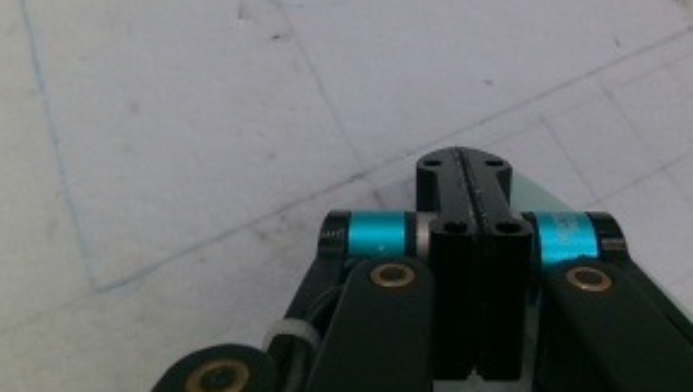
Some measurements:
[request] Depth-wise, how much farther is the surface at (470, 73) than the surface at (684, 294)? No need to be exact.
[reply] approximately 3cm
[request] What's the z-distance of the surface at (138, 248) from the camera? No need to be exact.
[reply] approximately 13cm
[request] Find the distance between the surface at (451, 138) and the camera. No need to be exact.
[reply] approximately 13cm
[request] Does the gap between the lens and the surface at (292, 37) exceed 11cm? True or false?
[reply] true
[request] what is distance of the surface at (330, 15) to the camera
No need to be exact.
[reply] approximately 15cm
